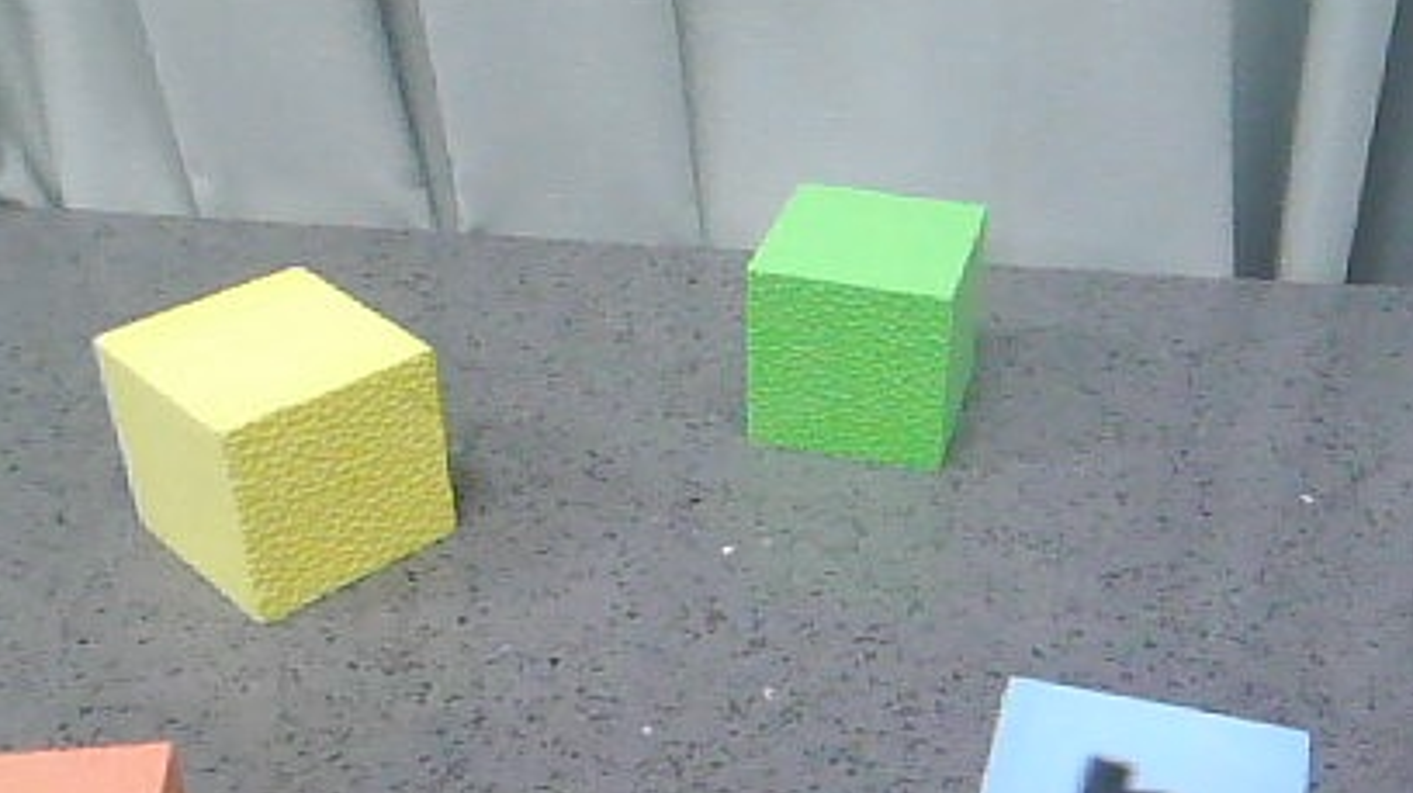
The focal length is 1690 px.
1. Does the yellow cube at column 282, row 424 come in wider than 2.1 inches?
Yes.
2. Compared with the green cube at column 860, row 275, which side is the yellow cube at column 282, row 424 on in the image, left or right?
Left.
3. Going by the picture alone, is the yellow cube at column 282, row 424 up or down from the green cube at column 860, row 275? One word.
Down.
